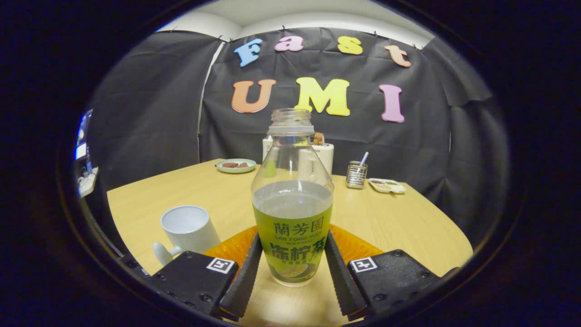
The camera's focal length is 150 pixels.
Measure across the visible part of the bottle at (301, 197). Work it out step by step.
True size ≈ 5.6 cm
Opposite edges: (252, 194), (332, 200)
Apparent size = √((332 - 252)² + (200 - 194)²) = 80 px
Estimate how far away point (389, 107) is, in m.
0.662
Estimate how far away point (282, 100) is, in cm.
83.5
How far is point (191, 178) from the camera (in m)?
0.492
